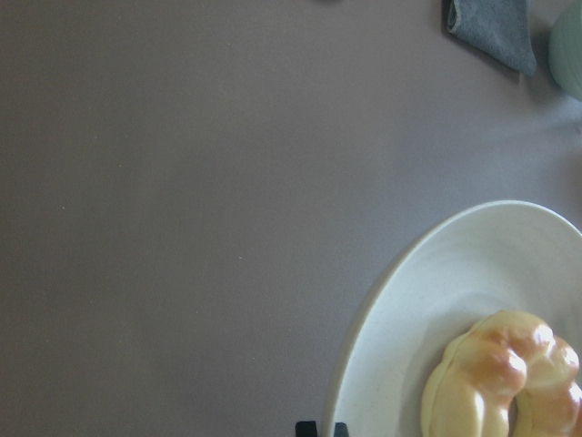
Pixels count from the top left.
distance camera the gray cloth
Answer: 17 inches
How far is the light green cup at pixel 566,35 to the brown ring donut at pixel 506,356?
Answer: 17 inches
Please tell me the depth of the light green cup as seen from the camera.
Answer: 18 inches
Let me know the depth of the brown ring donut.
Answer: 7 inches
